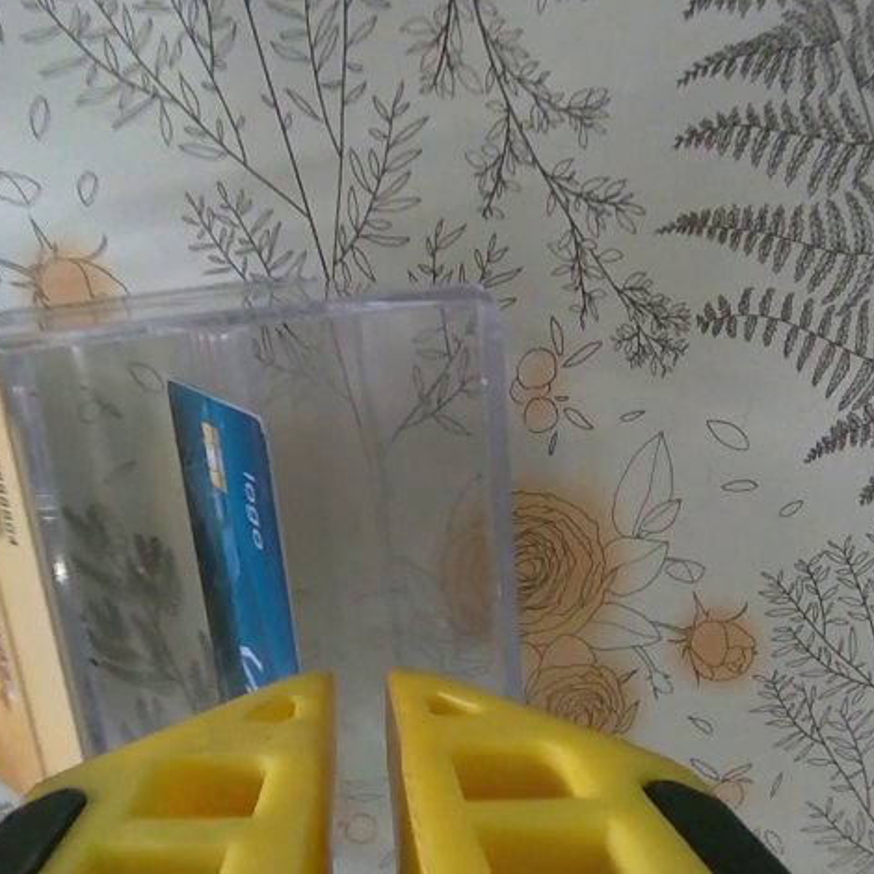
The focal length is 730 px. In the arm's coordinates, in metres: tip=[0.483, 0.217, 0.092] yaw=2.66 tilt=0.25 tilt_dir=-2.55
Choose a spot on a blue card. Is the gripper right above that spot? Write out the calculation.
Blue card: pixel (218, 478)
Going straight down, the gripper lands at: (317, 516)
Offset right in the image ≈ -0.020 m
Offset up in the image ≈ 0.016 m
Image right, in the arm's axes = (cos(yaw), sin(yaw)) = (cos(2.66), sin(2.66)) = (-0.886, 0.463)
Image up, in the arm's axes = (-sin(yaw), cos(yaw)) = (-0.463, -0.886)
Move = offset right × image right + offset up × image up = -0.020 × (-0.886, 0.463) + 0.016 × (-0.463, -0.886) = (0.010, -0.023) m
New position = tip + move = (0.483, 0.217) + (0.010, -0.023) = (0.493, 0.194) m
Length of the move = √(0.010² + (-0.023)²) = 0.025 m
Lined up (within 0.02 m)? 0.025 ≥ 0.02, so no
